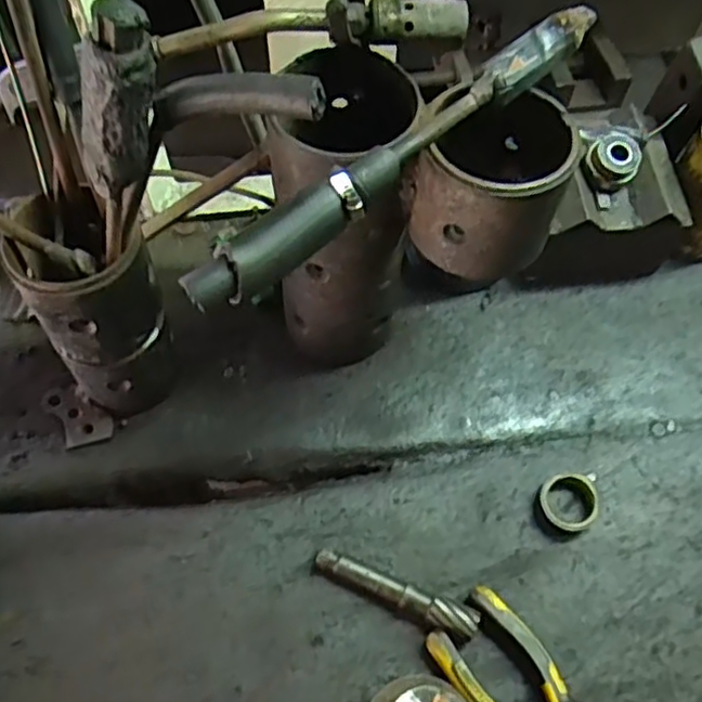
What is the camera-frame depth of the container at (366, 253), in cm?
48.9
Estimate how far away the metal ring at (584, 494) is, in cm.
52.0
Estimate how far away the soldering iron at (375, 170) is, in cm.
37.3
